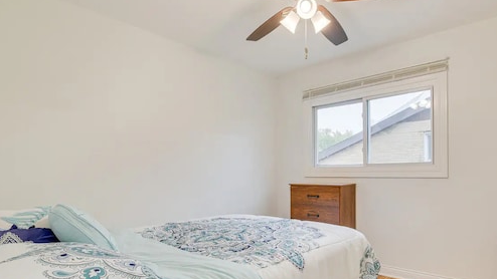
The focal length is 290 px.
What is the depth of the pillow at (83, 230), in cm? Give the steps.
Endpoints: (49, 227), (114, 238)
True span ≈ 28.6 cm
Apparent span = √((114 - 49)² + (238 - 227)²) = 66 px
Depth = focal length × true span / apparent span = 290 × 28.6 / 66 = 125.7 cm
